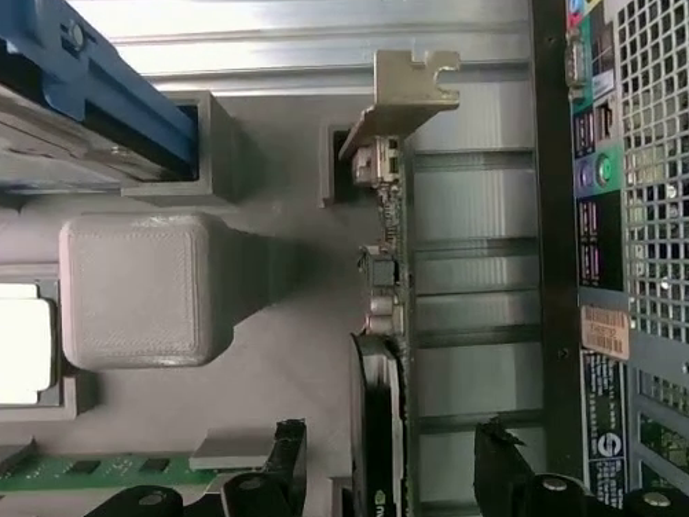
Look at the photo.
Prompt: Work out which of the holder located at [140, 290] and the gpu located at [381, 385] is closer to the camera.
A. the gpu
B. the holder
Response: B. the holder

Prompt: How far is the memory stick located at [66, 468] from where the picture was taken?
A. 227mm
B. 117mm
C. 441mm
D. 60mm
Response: A. 227mm

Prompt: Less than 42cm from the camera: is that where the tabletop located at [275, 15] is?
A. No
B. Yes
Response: B. Yes

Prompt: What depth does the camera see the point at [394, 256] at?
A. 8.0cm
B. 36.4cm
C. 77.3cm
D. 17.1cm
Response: D. 17.1cm

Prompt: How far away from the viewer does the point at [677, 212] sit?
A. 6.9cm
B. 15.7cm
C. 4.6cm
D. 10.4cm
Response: B. 15.7cm

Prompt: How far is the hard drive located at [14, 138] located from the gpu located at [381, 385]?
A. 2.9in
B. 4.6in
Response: B. 4.6in

